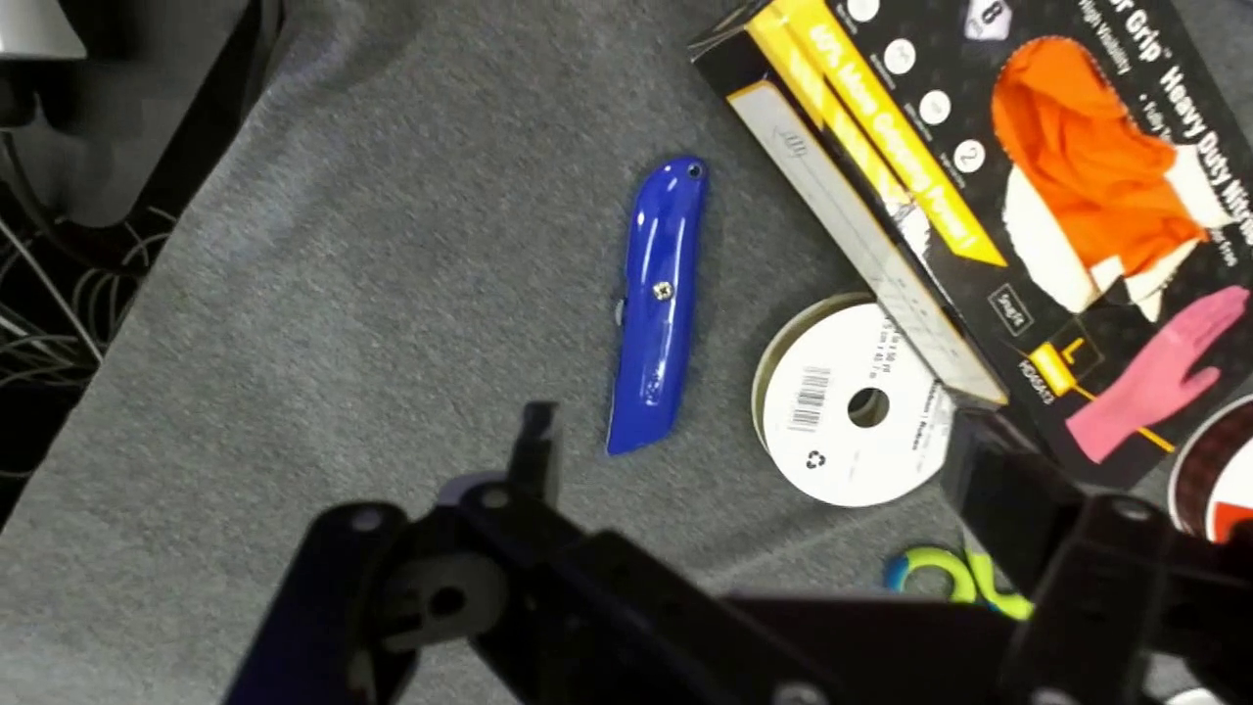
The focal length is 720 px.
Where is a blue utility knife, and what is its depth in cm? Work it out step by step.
Location: (659, 305)
Edge pixels: (643, 446), (672, 159)
Apparent size = √((672 - 643)² + (446 - 159)²) = 288 px
Physical size ≈ 13.3 cm
Distance from the camera = focal length × physical size / apparent size = 720 × 13.3 / 288 = 33.2 cm
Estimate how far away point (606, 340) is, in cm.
33.6
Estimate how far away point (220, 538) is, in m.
0.354
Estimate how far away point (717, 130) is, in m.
0.311
